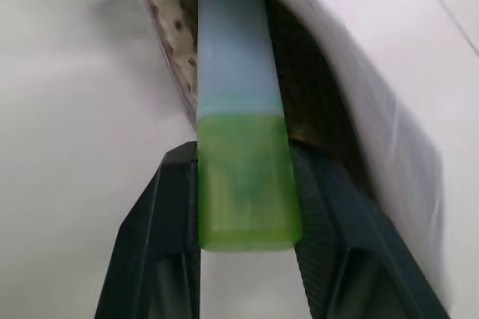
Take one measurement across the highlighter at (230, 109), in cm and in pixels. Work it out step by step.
Real size ≈ 2.3 cm
Opposite edges: (198, 110), (283, 108)
Size in pixels = √((283 − 198)² + (110 − 108)²) = 85 px
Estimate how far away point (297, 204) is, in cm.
7.7
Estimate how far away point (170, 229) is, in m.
0.062
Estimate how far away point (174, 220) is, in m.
0.063
